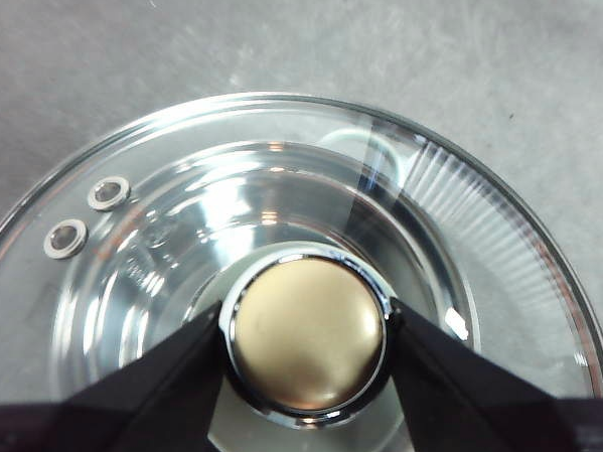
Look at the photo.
[INFO] the spot at pixel (576, 82) camera range: 550 millimeters.
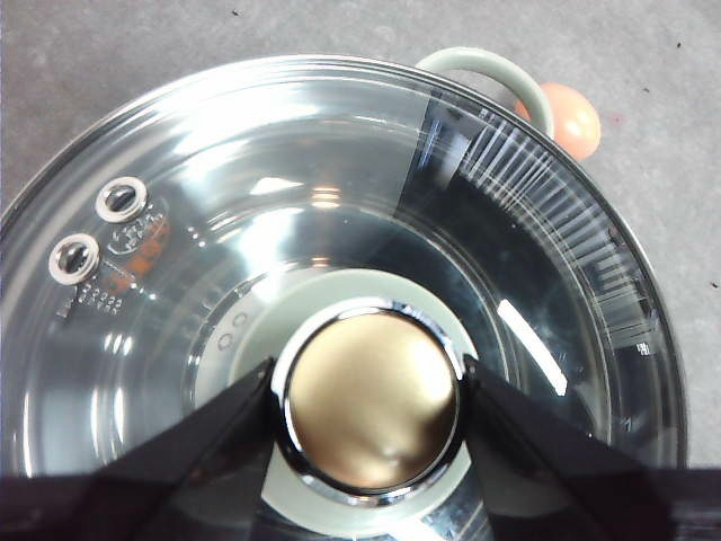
[INFO] the spot at pixel (65, 99) camera range: 322 millimeters.
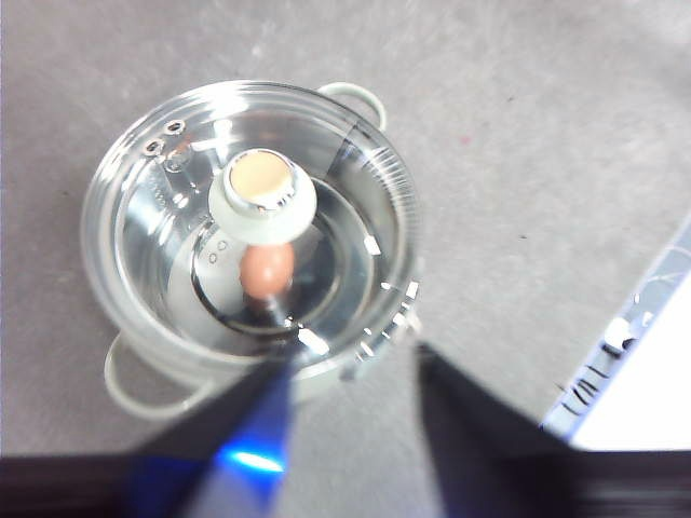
[INFO] the spot at pixel (9, 199) camera range: 490 millimeters.
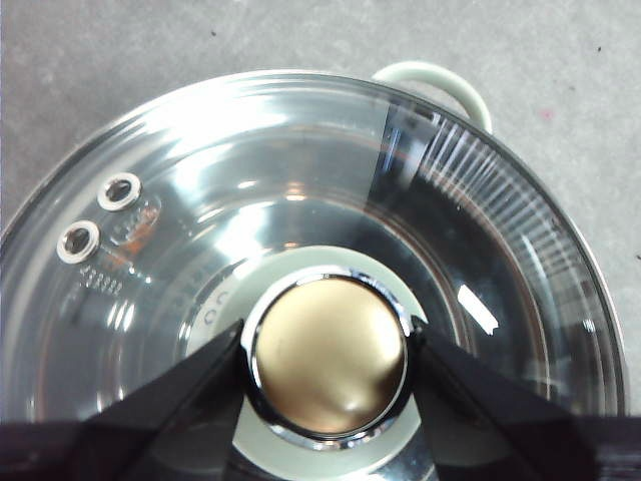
[INFO] the spot at pixel (418, 177) camera range: 222 millimeters.
